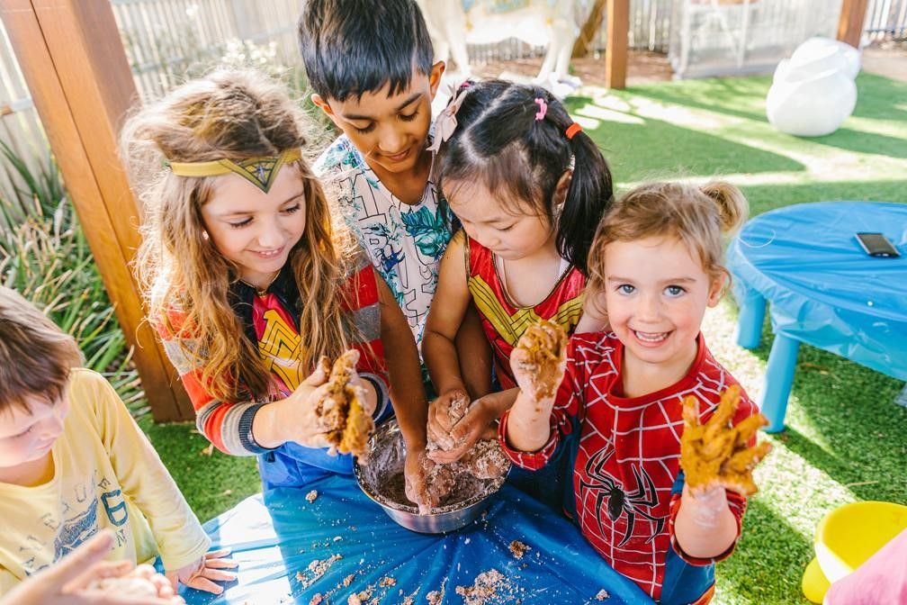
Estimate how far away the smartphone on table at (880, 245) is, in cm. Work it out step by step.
Edge pixels: (855, 234), (899, 255)
Physical size ≈ 22.5 cm
Apparent size = √((899 − 855)² + (255 − 234)²) = 49 px
Focal length ≈ 610 px
Distance from the camera = focal length × physical size / apparent size = 610 × 22.5 / 49 = 280.1 cm
